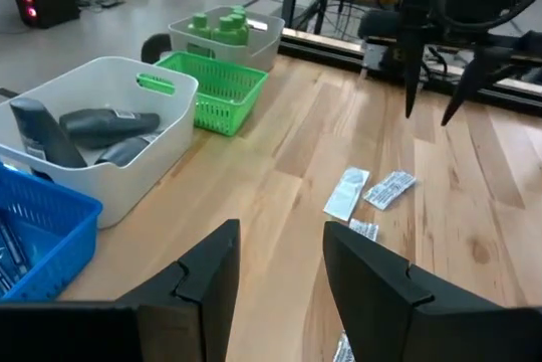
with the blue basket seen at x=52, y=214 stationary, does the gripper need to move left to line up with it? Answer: yes
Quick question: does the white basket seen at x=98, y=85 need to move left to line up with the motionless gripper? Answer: no
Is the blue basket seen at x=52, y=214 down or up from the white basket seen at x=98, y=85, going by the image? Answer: down
